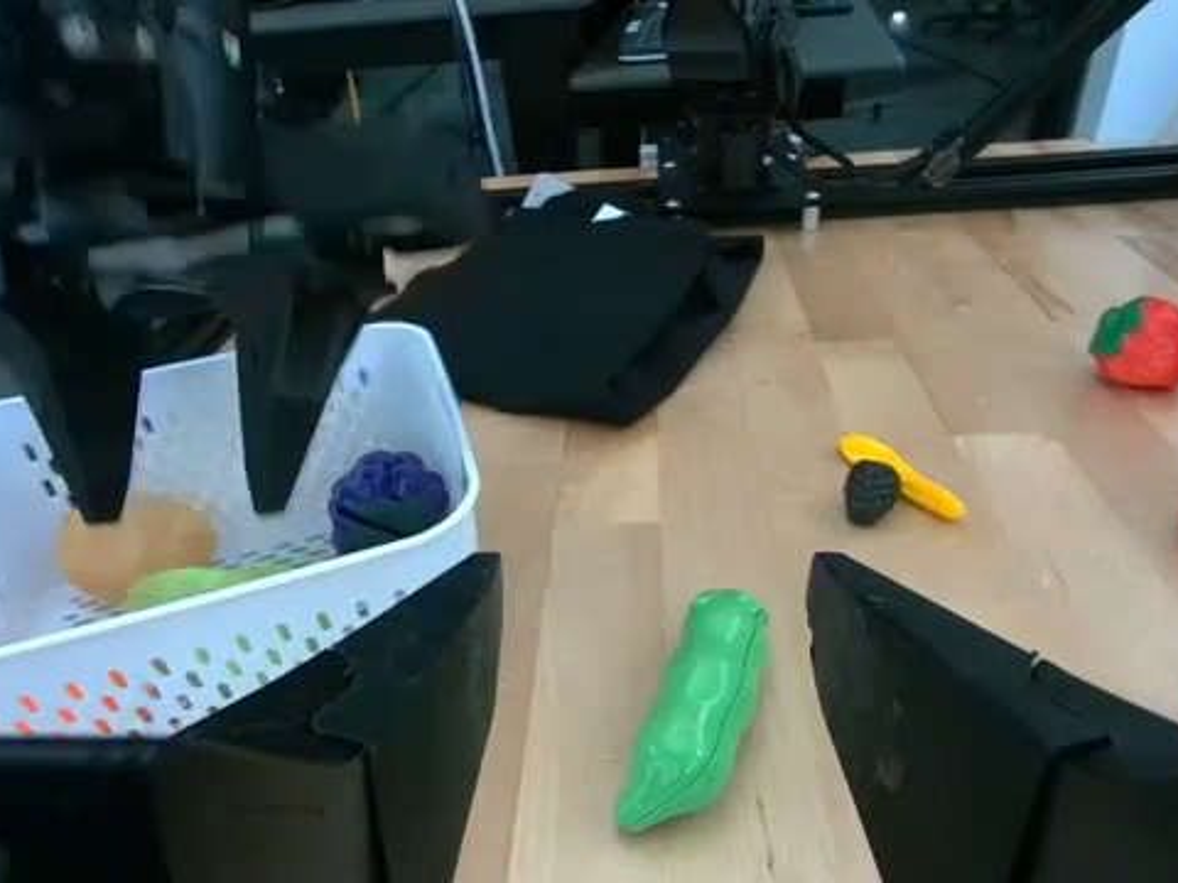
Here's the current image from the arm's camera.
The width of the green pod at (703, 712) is 2.7 cm.
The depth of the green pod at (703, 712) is 23.2 cm.
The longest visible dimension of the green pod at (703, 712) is 8.0 cm.
